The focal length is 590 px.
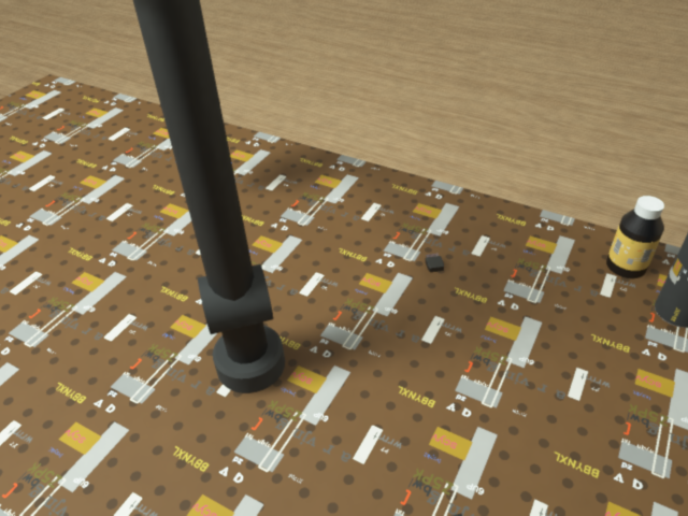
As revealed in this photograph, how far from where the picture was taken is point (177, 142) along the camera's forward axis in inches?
18.45

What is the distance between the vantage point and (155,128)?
1.092m

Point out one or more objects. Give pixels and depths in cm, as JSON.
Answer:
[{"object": "plug", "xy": [434, 262], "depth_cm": 78.3}, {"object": "bottle", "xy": [636, 239], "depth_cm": 72.0}]

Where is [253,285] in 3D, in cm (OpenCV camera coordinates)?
(-8.9, 2.7, 58.0)

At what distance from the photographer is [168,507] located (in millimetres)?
560

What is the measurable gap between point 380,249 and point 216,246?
0.333 metres

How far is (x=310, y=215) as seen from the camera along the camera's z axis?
2.899ft

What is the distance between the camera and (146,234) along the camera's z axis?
33.99 inches

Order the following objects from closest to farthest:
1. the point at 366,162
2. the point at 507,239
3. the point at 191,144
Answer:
1. the point at 191,144
2. the point at 507,239
3. the point at 366,162

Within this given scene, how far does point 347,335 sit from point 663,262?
0.440m

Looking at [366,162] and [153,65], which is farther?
[366,162]

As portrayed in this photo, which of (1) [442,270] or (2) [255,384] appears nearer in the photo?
(2) [255,384]

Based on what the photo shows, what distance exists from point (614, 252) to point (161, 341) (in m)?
0.583

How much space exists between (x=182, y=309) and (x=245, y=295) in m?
0.208

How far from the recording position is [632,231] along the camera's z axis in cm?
71.9

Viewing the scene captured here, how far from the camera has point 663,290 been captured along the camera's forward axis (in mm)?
693

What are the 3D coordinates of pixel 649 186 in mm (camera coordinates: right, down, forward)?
(1284, -300, 2443)

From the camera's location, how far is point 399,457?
58.9 centimetres
